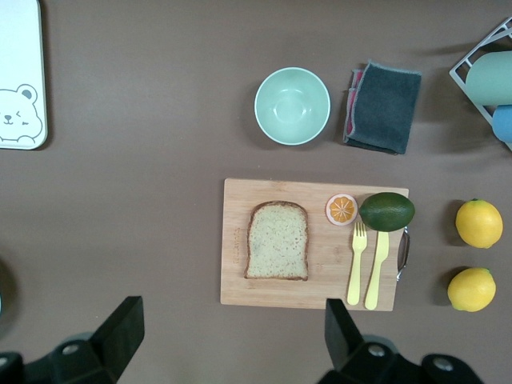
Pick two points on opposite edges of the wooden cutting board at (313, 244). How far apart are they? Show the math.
Actual size ≈ 23.7 cm
Edge pixels: (310, 308), (316, 183)
Size in pixels = √((316 - 310)² + (308 - 183)²) = 125 px
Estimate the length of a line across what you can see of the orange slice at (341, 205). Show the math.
Actual size ≈ 5.6 cm
Edge pixels: (341, 194), (341, 225)
Size in pixels = 225 - 194 = 31 px
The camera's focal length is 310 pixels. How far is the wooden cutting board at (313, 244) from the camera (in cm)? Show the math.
Distance = focal length × actual size / size in pixels = 310 × 23.7 / 125 = 58.8 cm
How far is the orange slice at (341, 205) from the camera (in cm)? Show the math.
Distance = focal length × actual size / size in pixels = 310 × 5.6 / 31 = 56.0 cm
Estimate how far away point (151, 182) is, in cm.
55.9
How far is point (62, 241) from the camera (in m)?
0.575
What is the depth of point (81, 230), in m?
0.572
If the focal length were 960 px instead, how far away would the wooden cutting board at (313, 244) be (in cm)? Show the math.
Distance = focal length × actual size / size in pixels = 960 × 23.7 / 125 = 182.0 cm
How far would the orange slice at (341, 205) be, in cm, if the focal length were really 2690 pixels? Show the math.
Distance = focal length × actual size / size in pixels = 2690 × 5.6 / 31 = 485.9 cm
